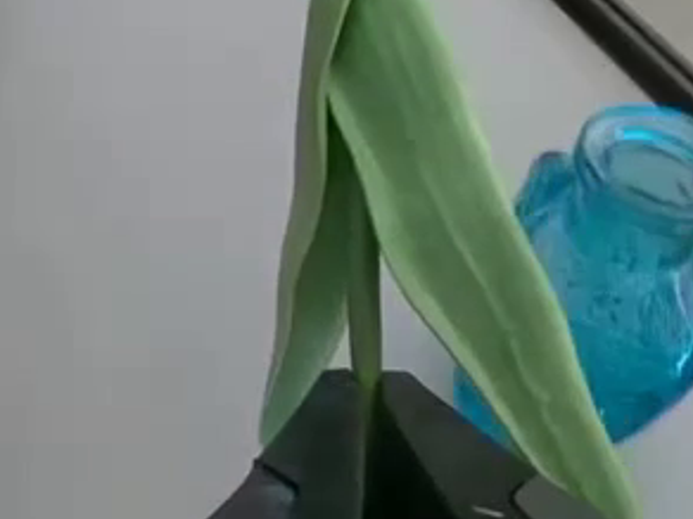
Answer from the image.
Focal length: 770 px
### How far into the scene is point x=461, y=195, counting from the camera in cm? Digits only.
10.6

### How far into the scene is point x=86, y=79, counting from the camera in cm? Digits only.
39.4

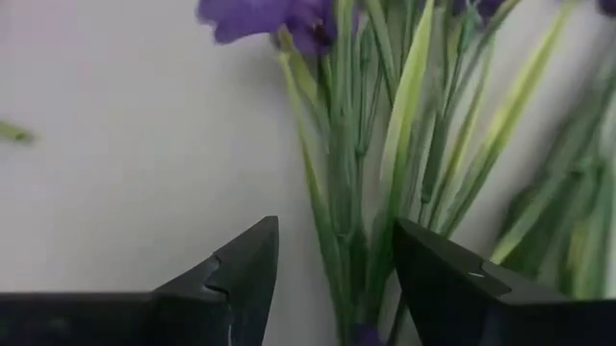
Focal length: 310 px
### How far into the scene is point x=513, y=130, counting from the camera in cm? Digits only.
12.3

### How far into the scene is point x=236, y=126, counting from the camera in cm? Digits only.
12.4

